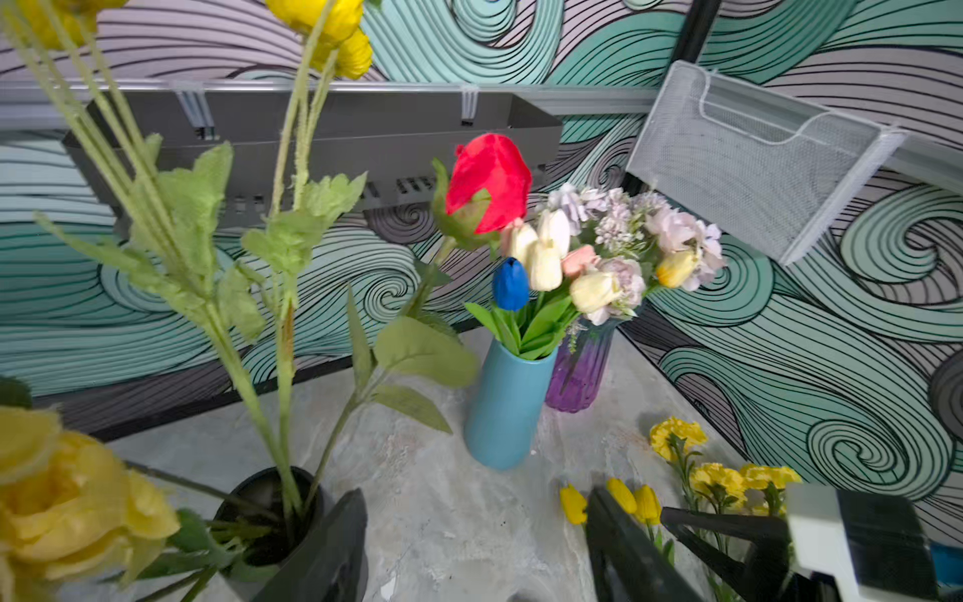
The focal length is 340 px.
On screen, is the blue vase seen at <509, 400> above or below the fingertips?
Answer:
Above.
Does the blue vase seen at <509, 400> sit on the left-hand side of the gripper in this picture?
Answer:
No.
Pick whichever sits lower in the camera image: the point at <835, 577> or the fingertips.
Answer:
The point at <835, 577>.
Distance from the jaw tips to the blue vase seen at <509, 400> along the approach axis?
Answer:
Approx. 241 millimetres.
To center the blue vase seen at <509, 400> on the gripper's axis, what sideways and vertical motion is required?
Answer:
Right: 40 millimetres and down: 178 millimetres.
